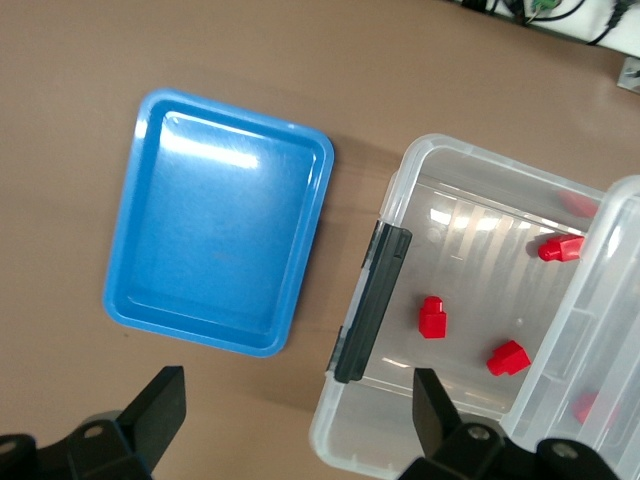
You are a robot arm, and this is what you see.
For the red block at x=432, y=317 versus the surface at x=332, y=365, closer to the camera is the surface at x=332, y=365.
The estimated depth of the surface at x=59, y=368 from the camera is 23 in.
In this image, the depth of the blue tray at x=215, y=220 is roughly 22 in.
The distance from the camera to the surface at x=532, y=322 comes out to 24 in.
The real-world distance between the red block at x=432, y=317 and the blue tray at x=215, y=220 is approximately 13 in.
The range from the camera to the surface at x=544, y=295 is 24 in.
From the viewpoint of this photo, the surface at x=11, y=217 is 21 in away.
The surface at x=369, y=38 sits 21 in from the camera.
